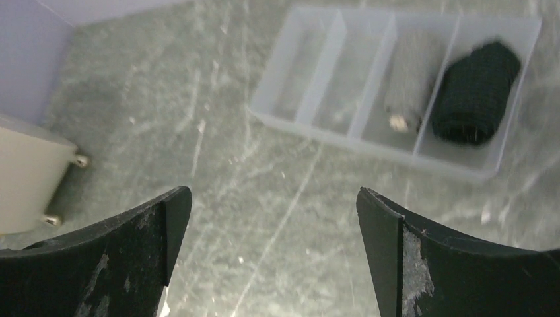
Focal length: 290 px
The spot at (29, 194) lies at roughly 0.483 meters from the camera.
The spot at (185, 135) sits 0.499 meters from the camera.
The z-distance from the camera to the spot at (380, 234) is 0.113 meters.
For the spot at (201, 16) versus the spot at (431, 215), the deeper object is the spot at (201, 16).
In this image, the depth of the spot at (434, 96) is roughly 0.316 meters.
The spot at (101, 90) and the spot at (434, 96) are 0.664 meters apart.
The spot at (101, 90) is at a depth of 0.635 meters.
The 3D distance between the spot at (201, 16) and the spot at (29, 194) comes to 0.446 meters.
